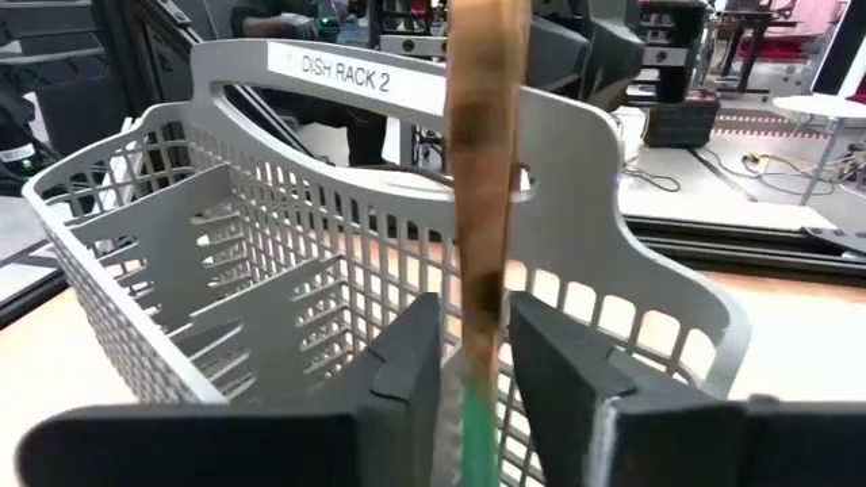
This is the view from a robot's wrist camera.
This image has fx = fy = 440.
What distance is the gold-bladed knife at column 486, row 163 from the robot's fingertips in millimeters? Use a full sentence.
Distance from the claw tips to the gold-bladed knife at column 486, row 163 is estimated at 42 millimetres.

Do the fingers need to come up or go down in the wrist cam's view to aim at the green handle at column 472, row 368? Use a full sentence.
To point straight at the green handle at column 472, row 368, the robot's hand shifts in its camera picture down.

